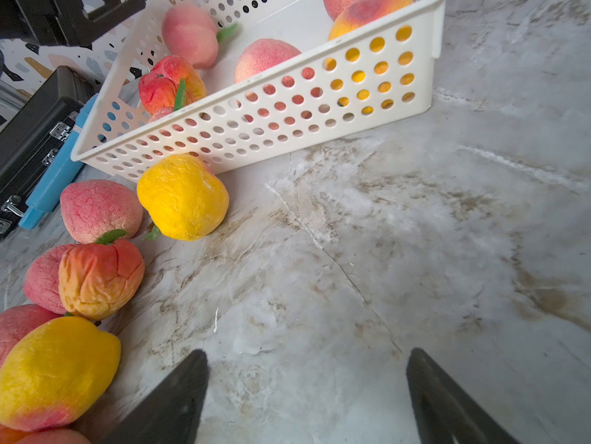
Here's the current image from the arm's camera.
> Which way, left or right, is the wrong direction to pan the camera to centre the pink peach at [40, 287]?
Right.
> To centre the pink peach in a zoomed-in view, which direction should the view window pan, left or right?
Left.
